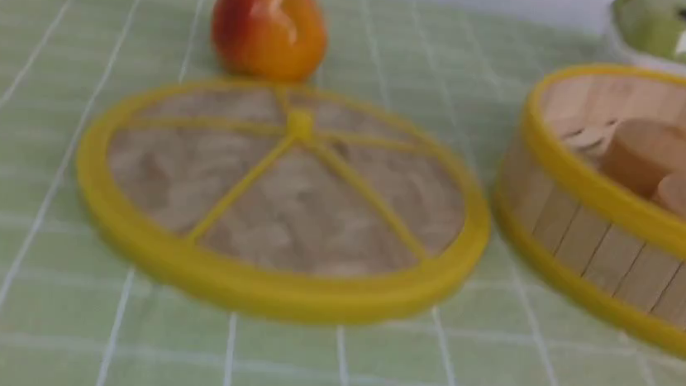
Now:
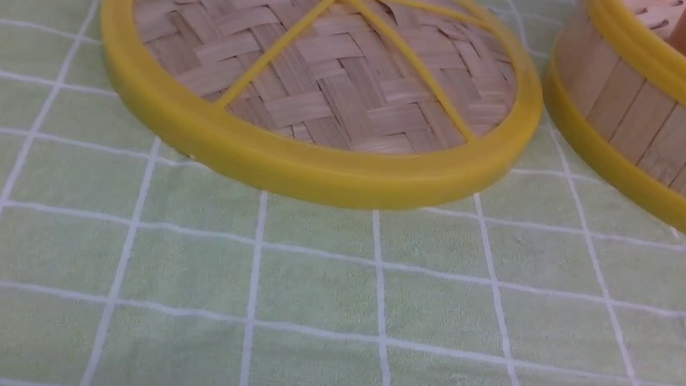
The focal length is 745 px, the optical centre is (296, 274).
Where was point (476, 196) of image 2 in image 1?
[434, 309]
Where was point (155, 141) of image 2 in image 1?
[129, 272]
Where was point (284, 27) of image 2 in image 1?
[247, 168]
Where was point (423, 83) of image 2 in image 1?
[378, 210]
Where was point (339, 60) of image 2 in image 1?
[298, 194]
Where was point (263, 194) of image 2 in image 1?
[232, 315]
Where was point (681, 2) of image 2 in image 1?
[613, 123]
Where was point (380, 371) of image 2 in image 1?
out of view
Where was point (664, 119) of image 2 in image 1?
[599, 234]
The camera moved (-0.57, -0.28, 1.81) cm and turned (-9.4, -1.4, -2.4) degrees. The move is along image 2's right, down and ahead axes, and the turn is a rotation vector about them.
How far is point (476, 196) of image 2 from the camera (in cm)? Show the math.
In image 1: (434, 309)
Lens distortion: small
With the camera's turn undone = (434, 309) rotated by (9.4, 1.4, 2.4) degrees = (455, 192)
Disparity in x = 455 - 476 = -21 px
Pixels from centre = 455 - 296 = 159 px
Depth = (focal length · move right - pixels from centre · move ahead) / disparity = (745 · (-0.57) - 159 · 1.81) / (-21) = (-424.65 - 287.79) / (-21) = -712.44 / (-21) = 33.9 cm
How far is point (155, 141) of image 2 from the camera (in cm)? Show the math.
In image 1: (129, 272)
Lens distortion: small
With the camera's turn undone = (129, 272) rotated by (9.4, 1.4, 2.4) degrees = (149, 142)
Disparity in x = 149 - 155 = -6 px, too small to triangulate
Depth ≈ 31.5 cm
